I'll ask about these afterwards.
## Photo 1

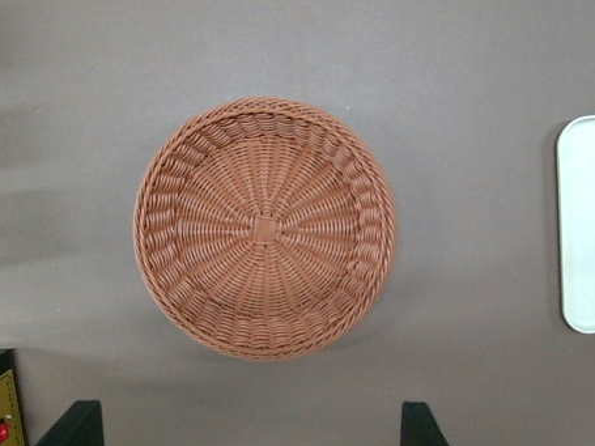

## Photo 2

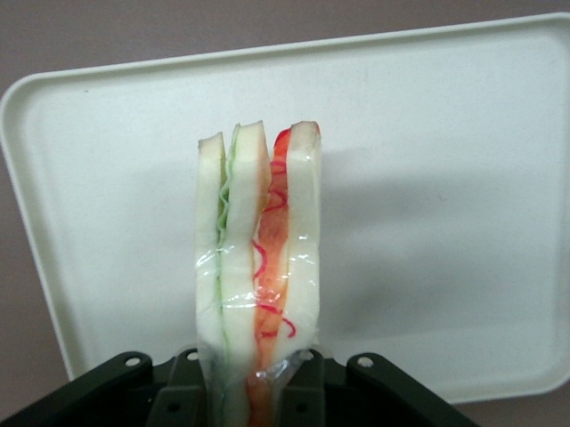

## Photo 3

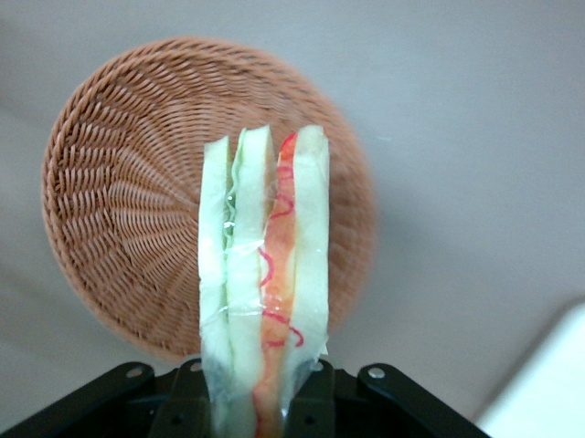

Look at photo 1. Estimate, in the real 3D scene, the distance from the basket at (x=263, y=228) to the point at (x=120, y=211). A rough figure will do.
7 in
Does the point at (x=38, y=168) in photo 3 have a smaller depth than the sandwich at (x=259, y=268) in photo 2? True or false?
False
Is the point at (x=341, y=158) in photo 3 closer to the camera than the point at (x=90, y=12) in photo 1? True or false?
True
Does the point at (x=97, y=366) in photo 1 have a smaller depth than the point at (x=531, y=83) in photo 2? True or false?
False
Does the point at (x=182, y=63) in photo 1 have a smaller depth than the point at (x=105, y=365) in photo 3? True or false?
False
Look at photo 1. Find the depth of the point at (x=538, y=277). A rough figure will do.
25 in
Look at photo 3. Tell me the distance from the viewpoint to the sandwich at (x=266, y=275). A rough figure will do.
4 in
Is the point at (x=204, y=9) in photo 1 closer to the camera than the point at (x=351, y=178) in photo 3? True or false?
False
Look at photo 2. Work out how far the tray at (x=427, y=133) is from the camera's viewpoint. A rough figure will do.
9 in
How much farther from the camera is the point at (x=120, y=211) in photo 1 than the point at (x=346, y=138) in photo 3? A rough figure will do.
14 in
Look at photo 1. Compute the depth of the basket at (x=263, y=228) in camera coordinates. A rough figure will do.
24 in
